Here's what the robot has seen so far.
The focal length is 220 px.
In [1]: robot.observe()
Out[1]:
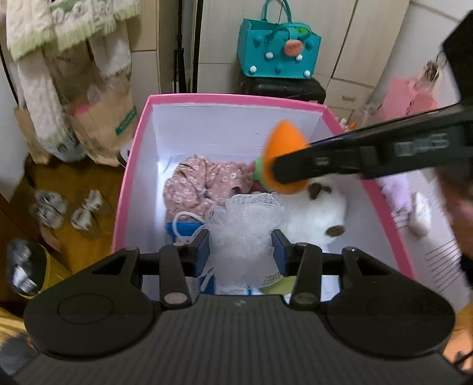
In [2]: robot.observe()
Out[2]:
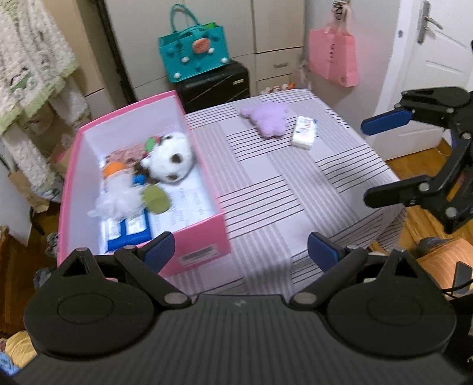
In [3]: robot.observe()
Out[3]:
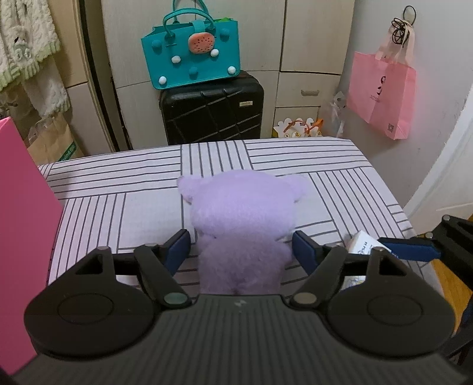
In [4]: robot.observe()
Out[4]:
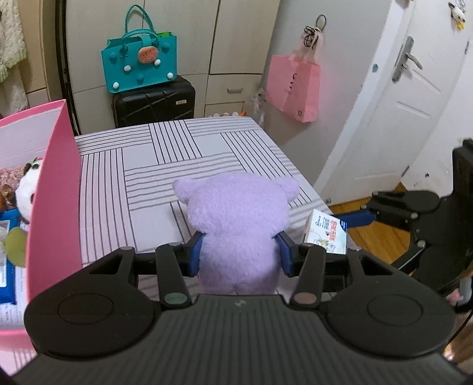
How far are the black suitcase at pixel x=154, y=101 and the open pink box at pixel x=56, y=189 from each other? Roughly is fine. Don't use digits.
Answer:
Seven hundred twenty-eight millimetres
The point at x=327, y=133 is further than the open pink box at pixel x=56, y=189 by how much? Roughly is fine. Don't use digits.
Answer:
Seven hundred twenty-three millimetres
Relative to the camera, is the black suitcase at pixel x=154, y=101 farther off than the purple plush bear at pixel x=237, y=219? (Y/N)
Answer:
Y
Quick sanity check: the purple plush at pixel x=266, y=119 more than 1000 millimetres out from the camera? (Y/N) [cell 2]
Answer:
N
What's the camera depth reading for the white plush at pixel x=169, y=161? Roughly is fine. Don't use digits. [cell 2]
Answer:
Three hundred twenty-three millimetres
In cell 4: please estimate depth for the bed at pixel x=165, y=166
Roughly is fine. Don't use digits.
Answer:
Three hundred twenty millimetres
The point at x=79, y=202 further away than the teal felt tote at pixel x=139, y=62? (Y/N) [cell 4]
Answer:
N
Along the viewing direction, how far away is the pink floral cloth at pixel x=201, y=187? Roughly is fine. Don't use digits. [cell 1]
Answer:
Two hundred twenty-six millimetres
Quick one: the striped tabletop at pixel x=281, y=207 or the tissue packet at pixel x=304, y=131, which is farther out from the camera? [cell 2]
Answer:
The tissue packet
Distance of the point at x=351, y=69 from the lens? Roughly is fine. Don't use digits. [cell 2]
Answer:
Eight hundred thirty-seven millimetres
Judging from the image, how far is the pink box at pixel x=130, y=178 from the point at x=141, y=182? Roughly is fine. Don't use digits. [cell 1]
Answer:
Thirty millimetres
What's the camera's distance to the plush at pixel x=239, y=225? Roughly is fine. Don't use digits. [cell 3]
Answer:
One hundred thirty-eight millimetres
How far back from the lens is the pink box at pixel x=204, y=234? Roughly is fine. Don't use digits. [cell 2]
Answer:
Two hundred sixteen millimetres
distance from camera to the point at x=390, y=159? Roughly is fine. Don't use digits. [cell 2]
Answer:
One thousand one hundred ninety-seven millimetres
